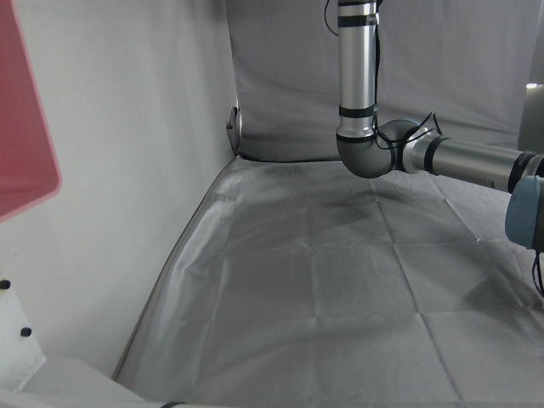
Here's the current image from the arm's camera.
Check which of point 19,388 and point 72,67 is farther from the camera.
Point 72,67
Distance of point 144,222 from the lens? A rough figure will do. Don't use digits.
Sixty-eight centimetres
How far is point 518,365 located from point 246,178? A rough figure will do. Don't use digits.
Eighty centimetres
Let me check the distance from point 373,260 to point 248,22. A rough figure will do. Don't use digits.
Eighty-five centimetres
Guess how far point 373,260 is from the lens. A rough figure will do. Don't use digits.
Eighty centimetres
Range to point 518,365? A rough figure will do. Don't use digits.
Fifty-seven centimetres
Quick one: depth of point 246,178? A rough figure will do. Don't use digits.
One hundred sixteen centimetres
